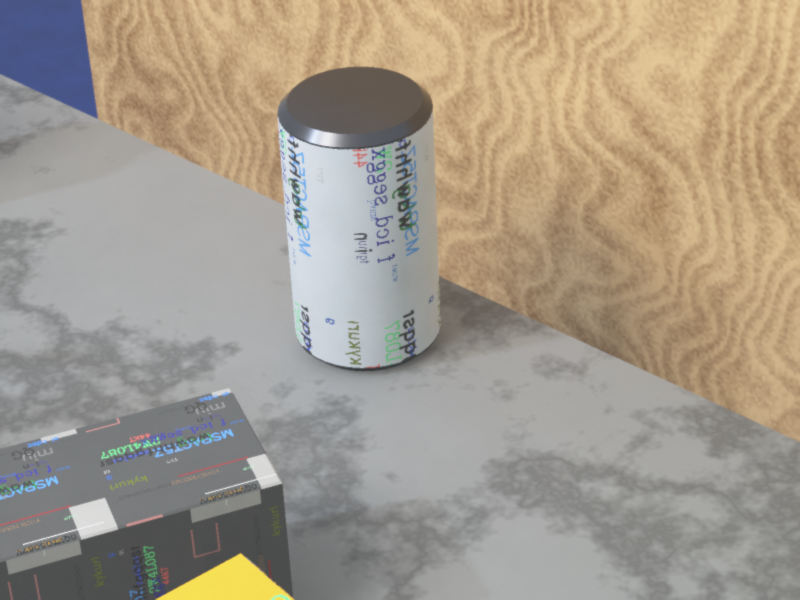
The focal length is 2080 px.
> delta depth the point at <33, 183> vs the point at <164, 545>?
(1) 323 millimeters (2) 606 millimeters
(1) 323 millimeters
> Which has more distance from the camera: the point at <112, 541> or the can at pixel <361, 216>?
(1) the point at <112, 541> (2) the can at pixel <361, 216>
(2) the can at pixel <361, 216>
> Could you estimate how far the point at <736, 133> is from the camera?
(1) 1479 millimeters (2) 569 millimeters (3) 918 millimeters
(3) 918 millimeters
